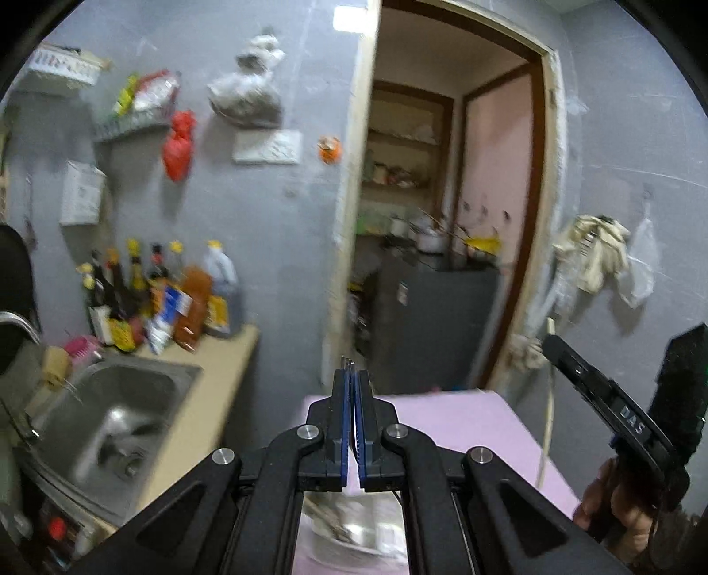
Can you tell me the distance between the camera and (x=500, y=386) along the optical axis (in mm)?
1005

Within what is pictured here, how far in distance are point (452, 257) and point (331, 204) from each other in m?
0.955

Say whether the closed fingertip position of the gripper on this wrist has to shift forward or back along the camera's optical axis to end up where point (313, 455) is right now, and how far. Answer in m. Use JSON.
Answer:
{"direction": "back", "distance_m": 0.060}

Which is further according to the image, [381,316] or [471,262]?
[381,316]

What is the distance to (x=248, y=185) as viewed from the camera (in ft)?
2.047

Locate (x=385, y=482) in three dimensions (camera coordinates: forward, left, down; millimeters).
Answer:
(64, -10, 48)

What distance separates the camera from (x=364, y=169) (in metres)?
1.804

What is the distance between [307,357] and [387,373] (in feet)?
2.469

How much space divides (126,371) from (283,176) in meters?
0.632

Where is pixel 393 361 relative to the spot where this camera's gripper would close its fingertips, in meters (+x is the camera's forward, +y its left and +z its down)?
(1.269, -0.230, 0.242)

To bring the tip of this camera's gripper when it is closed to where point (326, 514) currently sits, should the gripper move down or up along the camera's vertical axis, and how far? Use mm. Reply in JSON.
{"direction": "down", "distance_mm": 152}

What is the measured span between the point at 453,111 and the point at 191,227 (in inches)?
78.66

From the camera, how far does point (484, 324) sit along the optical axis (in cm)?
132.9

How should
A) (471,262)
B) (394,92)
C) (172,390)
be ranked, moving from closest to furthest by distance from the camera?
(172,390), (471,262), (394,92)

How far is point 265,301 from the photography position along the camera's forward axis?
75.2 centimetres

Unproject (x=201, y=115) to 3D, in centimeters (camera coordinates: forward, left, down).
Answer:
(51.9, 40.3, -52.5)

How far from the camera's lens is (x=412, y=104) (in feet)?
5.356

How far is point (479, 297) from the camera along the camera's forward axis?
4.130 feet

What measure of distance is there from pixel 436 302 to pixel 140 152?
4.280 ft

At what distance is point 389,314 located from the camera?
1.461 metres

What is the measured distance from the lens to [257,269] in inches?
28.13

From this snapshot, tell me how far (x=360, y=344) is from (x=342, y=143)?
1.486 meters

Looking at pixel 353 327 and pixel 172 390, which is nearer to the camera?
pixel 172 390

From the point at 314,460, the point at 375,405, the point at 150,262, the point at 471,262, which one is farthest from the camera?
the point at 471,262

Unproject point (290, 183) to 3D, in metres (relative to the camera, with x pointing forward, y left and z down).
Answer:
(0.637, 0.153, -0.321)

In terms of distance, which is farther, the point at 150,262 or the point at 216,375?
the point at 150,262

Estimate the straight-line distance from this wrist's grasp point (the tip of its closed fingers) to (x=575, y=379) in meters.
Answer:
0.157
